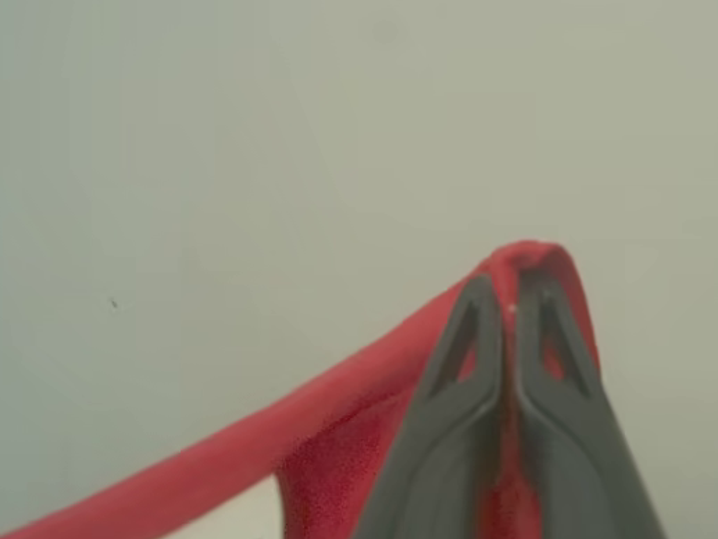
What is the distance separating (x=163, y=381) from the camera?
0.62m

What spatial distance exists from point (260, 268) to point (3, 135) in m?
0.22

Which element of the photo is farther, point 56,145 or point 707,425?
point 56,145

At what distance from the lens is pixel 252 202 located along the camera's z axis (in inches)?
22.06

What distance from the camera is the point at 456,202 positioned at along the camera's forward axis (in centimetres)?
51.4

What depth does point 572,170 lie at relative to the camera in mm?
483

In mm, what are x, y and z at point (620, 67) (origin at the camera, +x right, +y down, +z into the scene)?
(183, -146, 455)

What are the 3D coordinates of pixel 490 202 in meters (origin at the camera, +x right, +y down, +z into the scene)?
(0.099, -0.052, 0.507)

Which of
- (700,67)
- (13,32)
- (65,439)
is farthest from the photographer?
(65,439)

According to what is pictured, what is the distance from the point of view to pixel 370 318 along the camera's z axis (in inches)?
21.81

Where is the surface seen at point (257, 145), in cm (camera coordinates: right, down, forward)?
(-7.2, -9.4, 54.8)

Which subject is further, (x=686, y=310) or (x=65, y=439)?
(x=65, y=439)

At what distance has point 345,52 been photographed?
1.681ft

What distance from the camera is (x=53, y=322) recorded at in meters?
0.63

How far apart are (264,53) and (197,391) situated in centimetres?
27.8

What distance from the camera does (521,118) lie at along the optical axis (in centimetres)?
48.5

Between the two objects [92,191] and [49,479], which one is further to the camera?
[49,479]

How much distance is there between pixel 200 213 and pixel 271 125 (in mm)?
91

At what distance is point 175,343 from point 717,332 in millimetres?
437

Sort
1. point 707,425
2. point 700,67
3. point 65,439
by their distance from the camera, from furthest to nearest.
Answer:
point 65,439 > point 707,425 > point 700,67

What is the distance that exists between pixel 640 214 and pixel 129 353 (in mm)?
430

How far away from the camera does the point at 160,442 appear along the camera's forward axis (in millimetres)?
630

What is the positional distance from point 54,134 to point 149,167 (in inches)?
3.06
